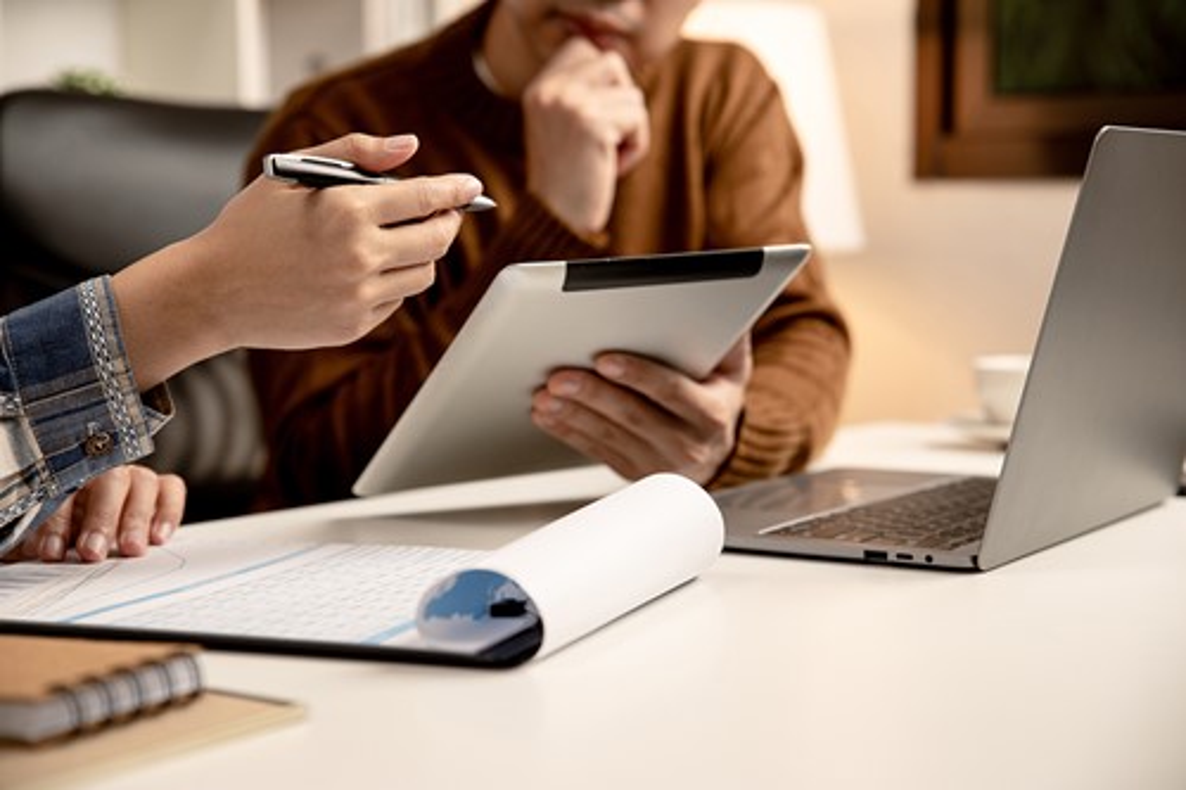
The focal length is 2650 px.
How long is the pen near (338, 176) from one end to the other?

13 centimetres

Out of the pen near (338, 176) and the laptop keyboard near (907, 518), which one is the farther away?

the laptop keyboard

What is the depth value of the paper roll near (579, 568)?

134 centimetres

What depth does the camera see the notebook spiral binding near (131, 693) at?

115 centimetres

What's the spatial distance between the notebook spiral binding near (131, 693) and the laptop keyboard near (907, 518)?

66 centimetres

